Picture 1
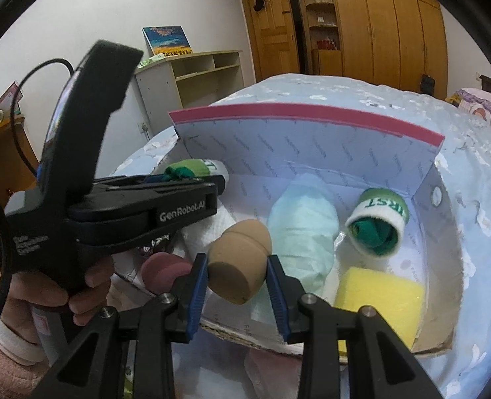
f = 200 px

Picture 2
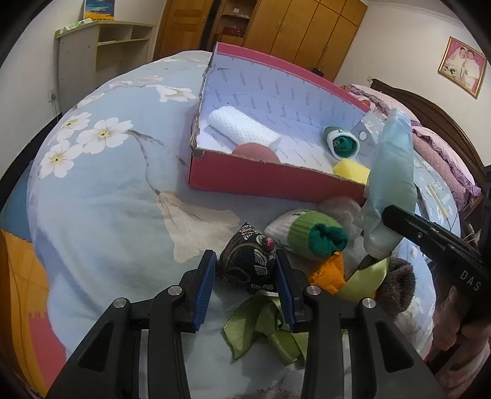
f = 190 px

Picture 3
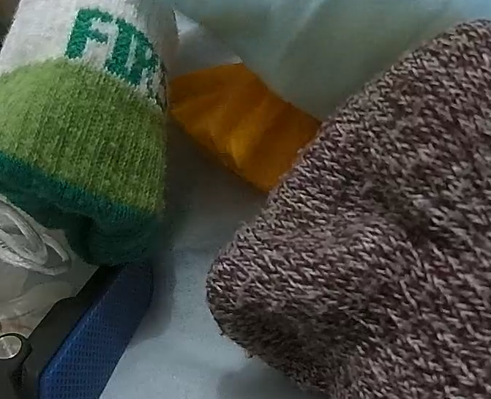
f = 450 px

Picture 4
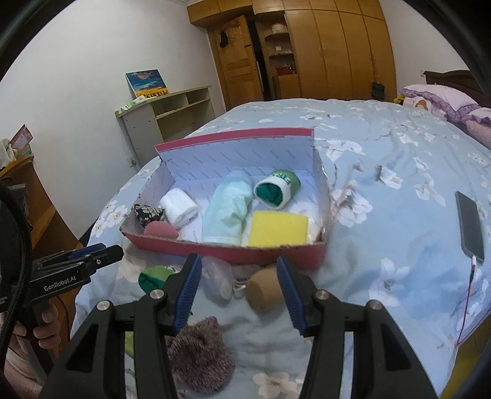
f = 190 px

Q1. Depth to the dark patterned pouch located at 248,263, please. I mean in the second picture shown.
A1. Roughly 10.6 centimetres

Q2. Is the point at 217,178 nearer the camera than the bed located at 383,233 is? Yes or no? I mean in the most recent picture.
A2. No

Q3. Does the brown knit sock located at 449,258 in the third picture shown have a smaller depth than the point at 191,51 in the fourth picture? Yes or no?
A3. Yes

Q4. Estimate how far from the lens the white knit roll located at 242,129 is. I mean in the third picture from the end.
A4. Roughly 19.4 centimetres

